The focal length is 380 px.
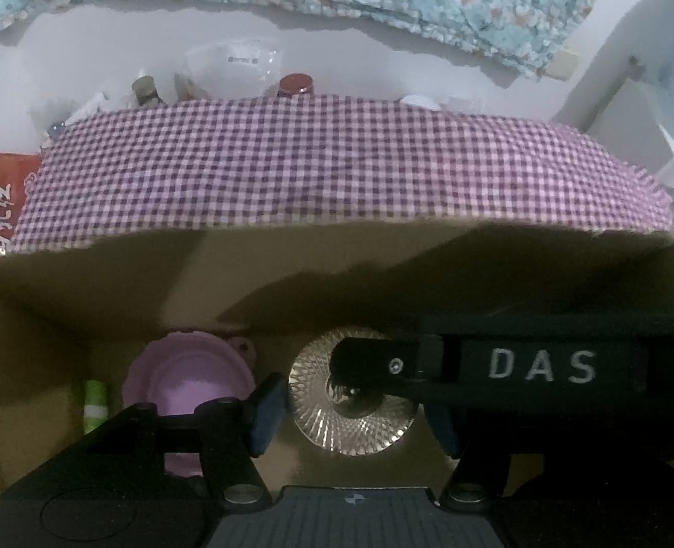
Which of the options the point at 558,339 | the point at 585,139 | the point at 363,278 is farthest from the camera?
the point at 585,139

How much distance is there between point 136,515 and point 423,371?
0.063 metres

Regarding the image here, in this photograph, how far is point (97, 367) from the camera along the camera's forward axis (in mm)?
179

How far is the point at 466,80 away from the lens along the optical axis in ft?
2.320

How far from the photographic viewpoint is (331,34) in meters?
0.623

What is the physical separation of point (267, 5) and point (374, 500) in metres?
0.741

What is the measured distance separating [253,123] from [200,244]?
18.2 cm

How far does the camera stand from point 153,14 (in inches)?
21.10

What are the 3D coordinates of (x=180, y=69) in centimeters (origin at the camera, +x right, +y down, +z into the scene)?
(-33.6, -43.5, 67.1)

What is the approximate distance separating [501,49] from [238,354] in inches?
28.93

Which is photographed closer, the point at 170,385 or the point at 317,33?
the point at 170,385

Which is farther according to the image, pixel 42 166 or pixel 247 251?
pixel 42 166

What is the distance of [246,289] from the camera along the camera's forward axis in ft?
0.472

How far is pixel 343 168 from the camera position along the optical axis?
9.74 inches

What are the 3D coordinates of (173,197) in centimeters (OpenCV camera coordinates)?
(-10.8, -5.1, 23.2)

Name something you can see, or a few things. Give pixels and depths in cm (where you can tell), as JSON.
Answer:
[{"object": "lilac plastic dish", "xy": [188, 381], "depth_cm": 17.3}, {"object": "ribbed glass dish", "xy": [353, 402]}, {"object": "cardboard box", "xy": [77, 290], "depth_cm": 12.8}]

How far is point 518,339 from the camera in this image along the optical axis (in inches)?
2.56

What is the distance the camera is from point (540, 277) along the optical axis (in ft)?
0.496
